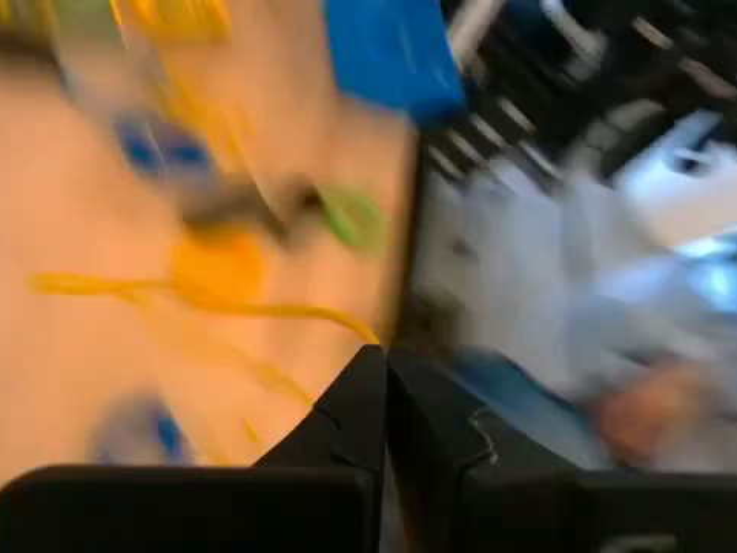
**Question:** Estimate the distance between the camera and point x=52, y=223.
(A) 41.5 cm
(B) 25.9 cm
**Answer:** B

**Question:** What is the distance between the camera and point x=224, y=458?
(A) 27.8 cm
(B) 51.2 cm
**Answer:** A

**Question:** From the camera's viewpoint, is point x=2, y=334 closer in than point x=220, y=417?
(A) No
(B) Yes
**Answer:** B

**Question:** Please report the distance between the lens and point x=327, y=56.
(A) 45.6 cm
(B) 84.0 cm
(C) 285.5 cm
(D) 154.9 cm
**Answer:** A

